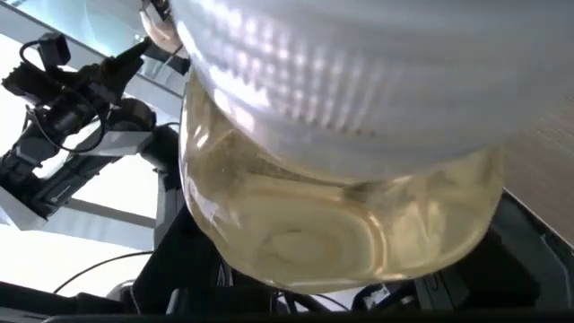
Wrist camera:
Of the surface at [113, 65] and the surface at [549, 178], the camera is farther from the surface at [113, 65].
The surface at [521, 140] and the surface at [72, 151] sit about 29.1 inches from each other.
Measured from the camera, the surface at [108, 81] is 20.6 inches away.
